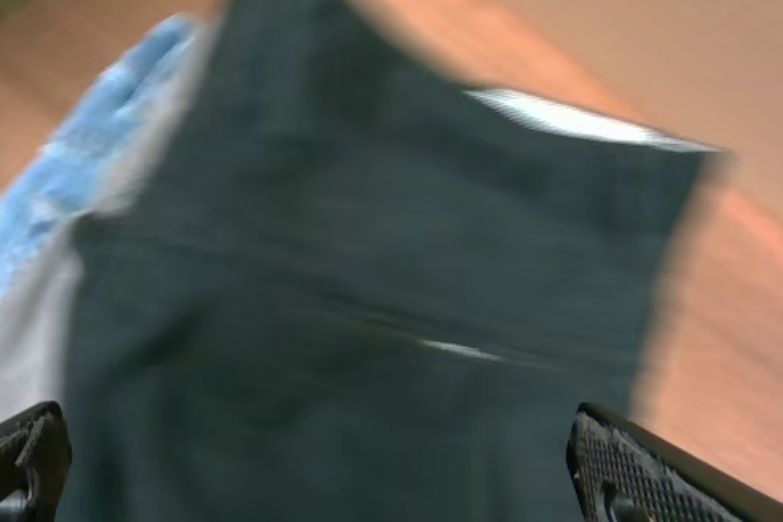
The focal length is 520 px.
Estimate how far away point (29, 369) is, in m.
0.272
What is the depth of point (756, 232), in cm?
36.8
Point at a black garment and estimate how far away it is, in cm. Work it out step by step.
Location: (365, 230)
Opposite edges: (101, 223), (627, 389)
Apparent size = √((627 − 101)² + (389 − 223)²) = 552 px
Physical size ≈ 33.4 cm
Depth = focal length × physical size / apparent size = 520 × 33.4 / 552 = 31.5 cm
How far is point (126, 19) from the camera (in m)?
0.341
